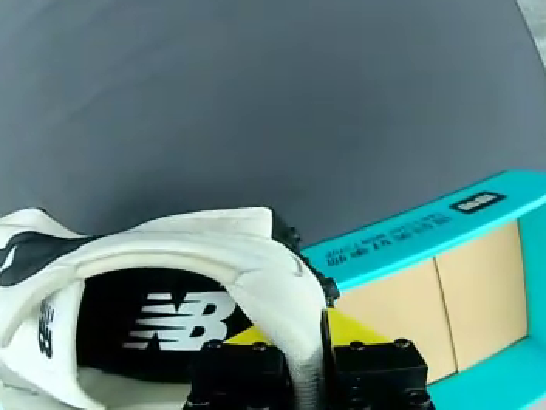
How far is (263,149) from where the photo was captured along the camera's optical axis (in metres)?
0.391

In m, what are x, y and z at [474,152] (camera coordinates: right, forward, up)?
(0.263, 0.368, 0.067)

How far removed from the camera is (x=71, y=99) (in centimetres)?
40.3

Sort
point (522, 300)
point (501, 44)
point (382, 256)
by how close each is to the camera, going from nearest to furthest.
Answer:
point (382, 256), point (501, 44), point (522, 300)

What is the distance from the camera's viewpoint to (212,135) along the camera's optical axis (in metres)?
0.394

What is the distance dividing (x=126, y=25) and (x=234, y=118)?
221 mm

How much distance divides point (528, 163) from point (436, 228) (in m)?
0.229

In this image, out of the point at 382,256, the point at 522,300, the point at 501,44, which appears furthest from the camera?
the point at 522,300

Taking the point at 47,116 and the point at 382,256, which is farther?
the point at 47,116

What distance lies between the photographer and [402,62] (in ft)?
1.182

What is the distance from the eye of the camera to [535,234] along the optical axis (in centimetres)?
33.2

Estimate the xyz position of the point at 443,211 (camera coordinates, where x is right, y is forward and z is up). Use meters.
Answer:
(0.190, 0.331, -0.009)

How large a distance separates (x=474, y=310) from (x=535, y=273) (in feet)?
0.358

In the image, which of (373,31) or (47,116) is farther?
(47,116)

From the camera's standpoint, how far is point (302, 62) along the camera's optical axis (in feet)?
1.218

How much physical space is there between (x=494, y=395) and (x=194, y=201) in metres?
0.500

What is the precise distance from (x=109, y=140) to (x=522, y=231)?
0.596 m

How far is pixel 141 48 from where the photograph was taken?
0.384m

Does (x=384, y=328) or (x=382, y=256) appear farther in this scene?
(x=384, y=328)

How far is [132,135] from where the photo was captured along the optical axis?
40.2cm

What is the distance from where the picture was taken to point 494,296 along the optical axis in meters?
0.387

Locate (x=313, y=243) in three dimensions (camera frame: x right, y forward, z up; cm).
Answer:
(5.0, 40.3, -4.8)

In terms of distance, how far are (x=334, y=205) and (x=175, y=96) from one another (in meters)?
0.244
